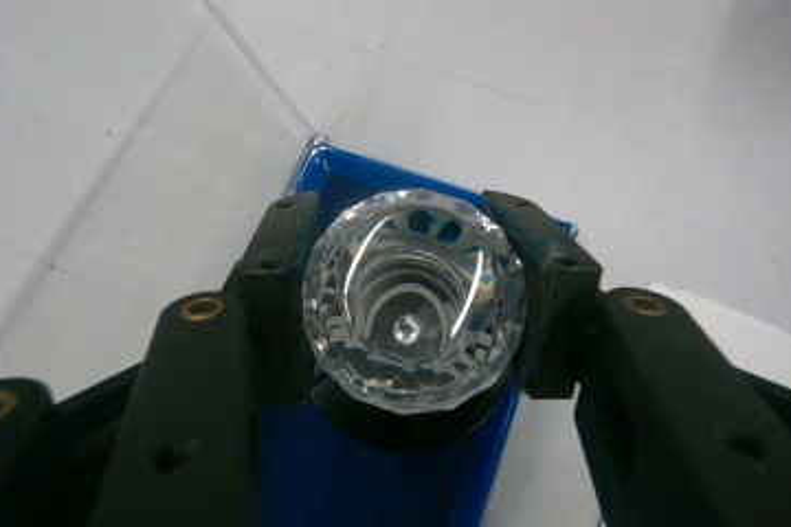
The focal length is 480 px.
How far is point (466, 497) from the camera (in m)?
0.12
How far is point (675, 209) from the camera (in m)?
0.15
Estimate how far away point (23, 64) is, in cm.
19.1
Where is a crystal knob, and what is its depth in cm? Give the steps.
Position in the image: (411, 293)
Endpoints: (404, 193), (424, 411)
Size in pixels = sqrt((424 - 404)^2 + (411 - 193)^2) = 219 px
True size ≈ 4.5 cm
Depth = focal length * true size / size in pixels = 480 * 4.5 / 219 = 9.9 cm
